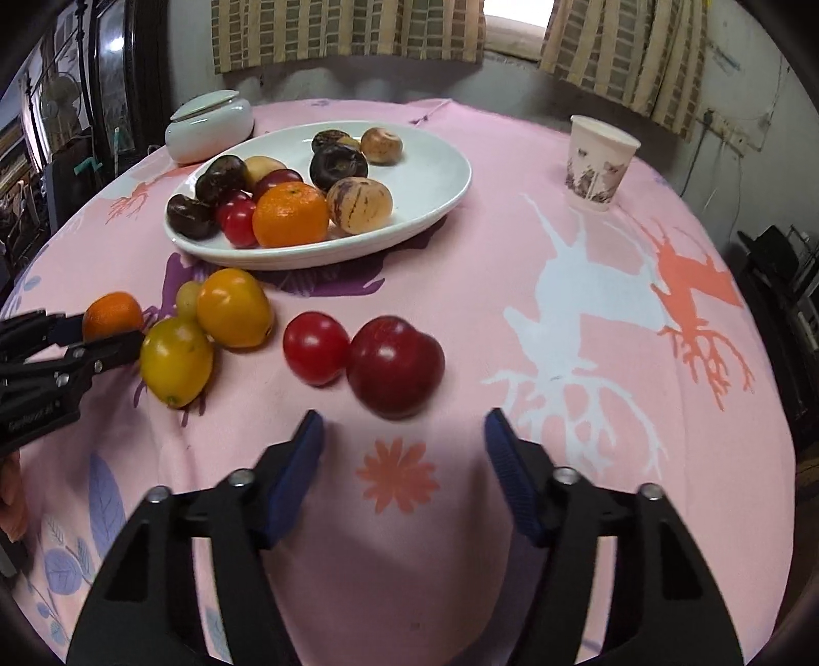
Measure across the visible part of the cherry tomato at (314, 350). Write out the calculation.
Actual span ≈ 3.2 cm
Endpoints: (308, 384), (321, 313)
Span in the image = √((321 - 308)² + (384 - 313)²) = 72 px
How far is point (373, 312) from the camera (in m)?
0.168
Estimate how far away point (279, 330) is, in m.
0.158
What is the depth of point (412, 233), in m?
0.175
